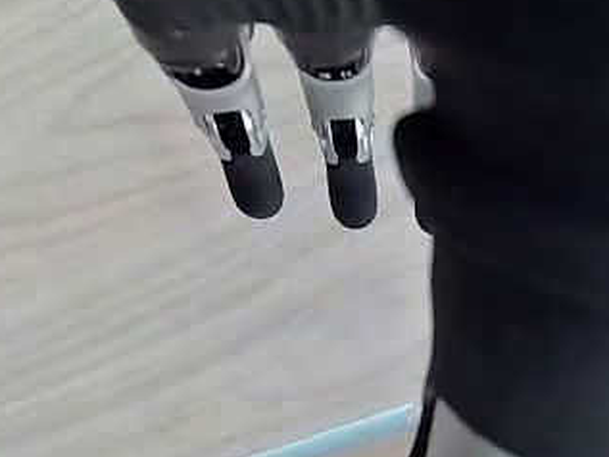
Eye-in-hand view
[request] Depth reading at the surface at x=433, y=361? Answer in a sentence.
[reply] That's 6.7cm.
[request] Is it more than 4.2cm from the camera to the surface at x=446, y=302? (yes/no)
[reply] yes
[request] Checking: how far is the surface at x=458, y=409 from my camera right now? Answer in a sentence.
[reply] It's about 6.5cm away.
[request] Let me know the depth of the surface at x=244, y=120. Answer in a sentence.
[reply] It's 17.5cm away.
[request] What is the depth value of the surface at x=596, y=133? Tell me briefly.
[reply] 4.5cm or so.
